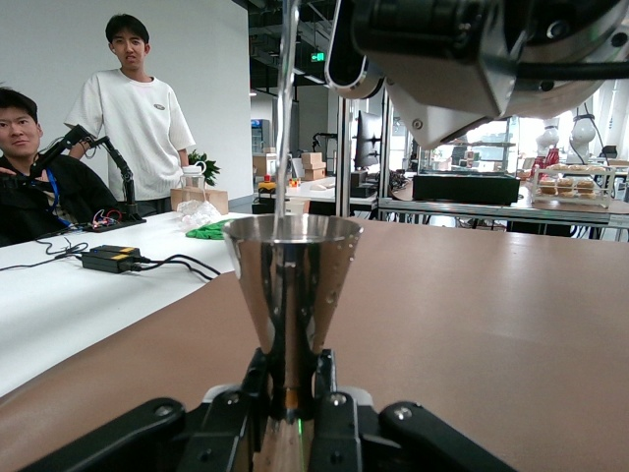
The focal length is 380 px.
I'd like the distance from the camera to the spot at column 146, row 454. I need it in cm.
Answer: 10.3
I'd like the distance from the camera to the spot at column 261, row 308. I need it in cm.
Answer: 11.7
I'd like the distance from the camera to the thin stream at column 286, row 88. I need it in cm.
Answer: 18.8
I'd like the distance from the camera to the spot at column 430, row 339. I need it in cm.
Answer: 52.6
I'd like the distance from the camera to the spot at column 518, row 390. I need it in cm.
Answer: 41.7
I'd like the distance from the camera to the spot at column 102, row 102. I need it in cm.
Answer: 188.0
